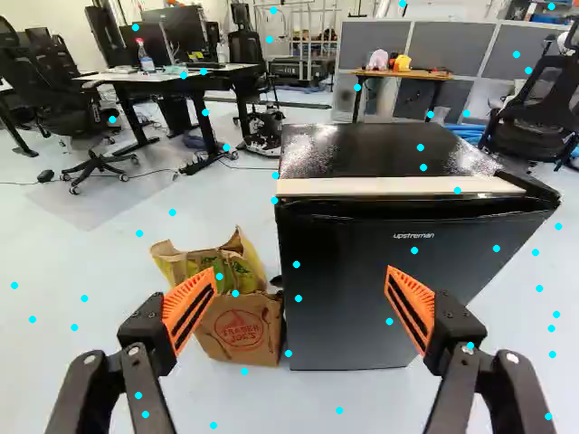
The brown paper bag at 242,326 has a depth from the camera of 30.6 inches.
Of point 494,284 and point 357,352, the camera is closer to point 357,352.
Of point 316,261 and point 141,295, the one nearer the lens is point 316,261.
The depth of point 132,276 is 45.6 inches.
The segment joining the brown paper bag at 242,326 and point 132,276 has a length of 31.3 inches.
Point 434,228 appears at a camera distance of 14.0 inches.
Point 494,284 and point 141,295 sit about 71.3 inches from each other.
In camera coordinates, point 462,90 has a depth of 99.0 inches.
